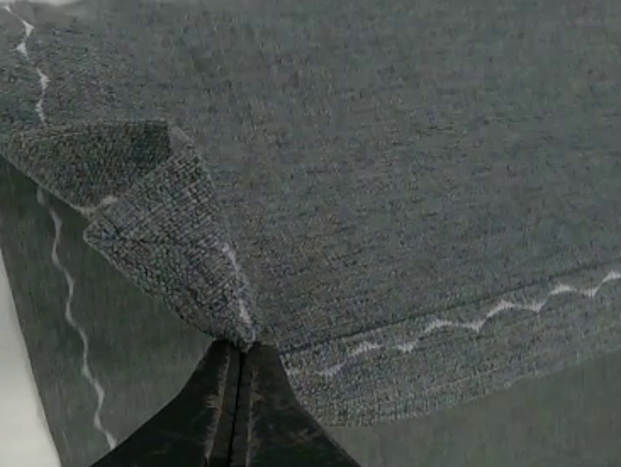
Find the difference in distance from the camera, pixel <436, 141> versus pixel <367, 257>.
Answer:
About 3.8 cm
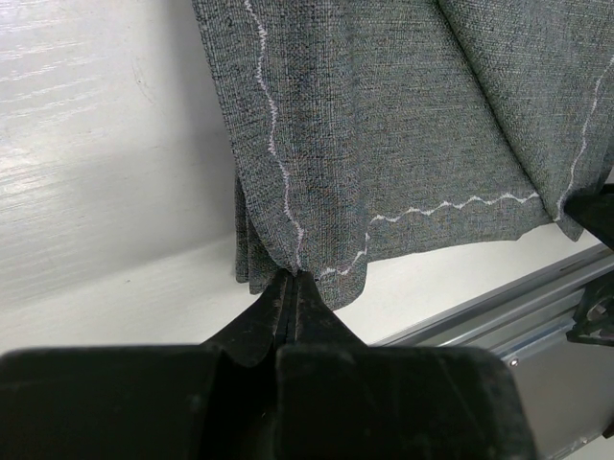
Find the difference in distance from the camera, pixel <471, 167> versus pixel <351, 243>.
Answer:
About 3.9 cm
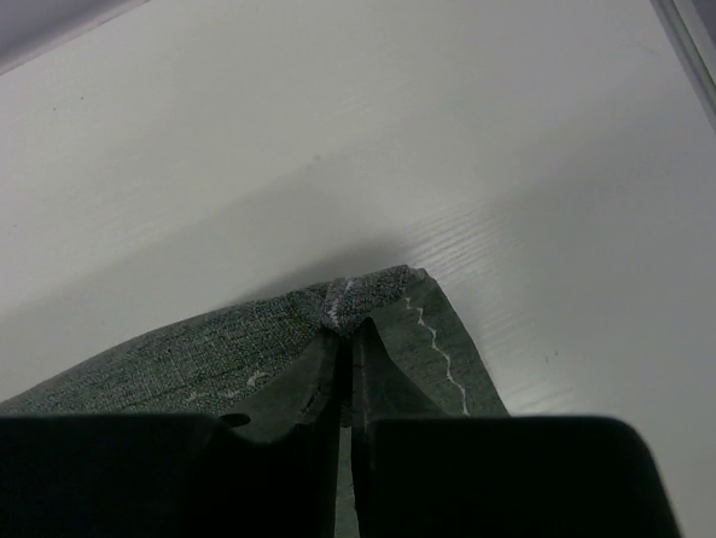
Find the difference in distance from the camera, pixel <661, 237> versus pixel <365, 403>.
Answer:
About 19.3 cm
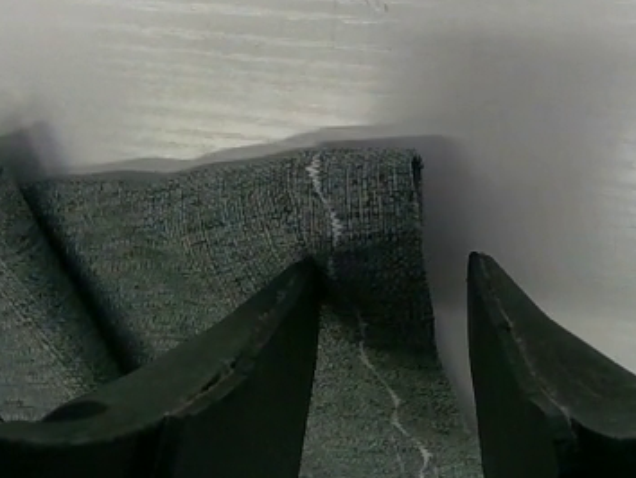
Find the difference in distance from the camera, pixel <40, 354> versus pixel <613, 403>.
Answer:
About 10.6 cm
